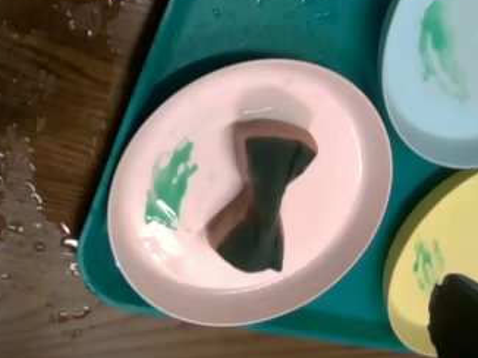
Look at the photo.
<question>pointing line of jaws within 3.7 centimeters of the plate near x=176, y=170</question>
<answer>no</answer>
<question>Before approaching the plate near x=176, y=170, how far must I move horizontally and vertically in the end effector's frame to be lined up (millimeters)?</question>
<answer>17 millimeters left, then 82 millimeters down</answer>
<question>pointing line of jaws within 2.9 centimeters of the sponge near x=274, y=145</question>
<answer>no</answer>
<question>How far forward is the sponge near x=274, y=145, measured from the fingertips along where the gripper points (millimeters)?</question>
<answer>approximately 170 millimeters</answer>
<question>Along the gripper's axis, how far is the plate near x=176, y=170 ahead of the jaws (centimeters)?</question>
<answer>approximately 18.1 centimeters</answer>
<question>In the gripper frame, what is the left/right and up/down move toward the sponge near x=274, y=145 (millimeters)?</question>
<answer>41 millimeters right, then 58 millimeters down</answer>
